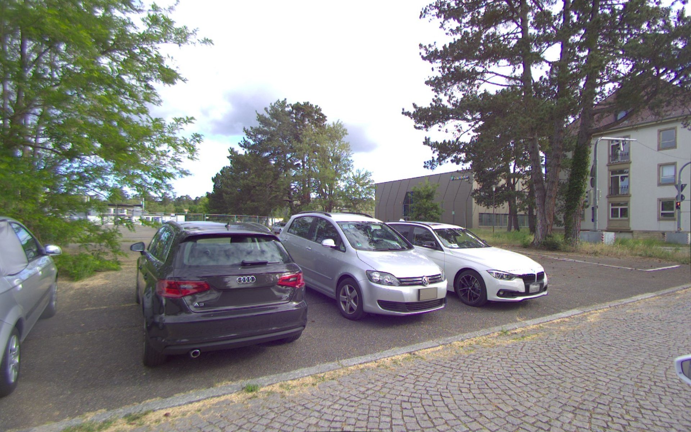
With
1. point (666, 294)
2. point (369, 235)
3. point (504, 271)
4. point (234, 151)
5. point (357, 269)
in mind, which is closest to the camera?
point (357, 269)

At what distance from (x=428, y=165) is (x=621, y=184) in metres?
37.3

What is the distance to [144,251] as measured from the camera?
5189 mm

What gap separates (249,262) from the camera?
3.62 m

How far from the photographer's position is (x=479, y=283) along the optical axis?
6.49 meters

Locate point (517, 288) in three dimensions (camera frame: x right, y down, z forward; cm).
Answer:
(299, 118, 626)

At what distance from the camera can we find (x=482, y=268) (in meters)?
6.44

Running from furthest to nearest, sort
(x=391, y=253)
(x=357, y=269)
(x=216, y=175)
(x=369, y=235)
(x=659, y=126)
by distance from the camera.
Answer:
1. (x=216, y=175)
2. (x=659, y=126)
3. (x=369, y=235)
4. (x=391, y=253)
5. (x=357, y=269)

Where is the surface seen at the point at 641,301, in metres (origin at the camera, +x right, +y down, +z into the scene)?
(6.17, 1.66, 7.43)

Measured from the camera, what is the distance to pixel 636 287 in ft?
28.4

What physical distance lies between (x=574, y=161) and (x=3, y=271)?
21.8 metres

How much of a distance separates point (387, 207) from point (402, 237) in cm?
7060

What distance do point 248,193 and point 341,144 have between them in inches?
615

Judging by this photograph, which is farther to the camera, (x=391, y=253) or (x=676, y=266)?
(x=676, y=266)

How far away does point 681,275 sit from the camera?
34.4 feet

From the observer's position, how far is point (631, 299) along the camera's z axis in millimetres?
7573

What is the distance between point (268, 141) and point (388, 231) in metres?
44.6

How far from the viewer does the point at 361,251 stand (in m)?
5.65

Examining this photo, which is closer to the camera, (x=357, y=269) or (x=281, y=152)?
(x=357, y=269)

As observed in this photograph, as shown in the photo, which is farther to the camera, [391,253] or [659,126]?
[659,126]

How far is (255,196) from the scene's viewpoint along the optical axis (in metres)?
45.7

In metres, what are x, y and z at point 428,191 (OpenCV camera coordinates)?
(11.06, -3.59, 48.69)

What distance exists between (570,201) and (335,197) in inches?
1108
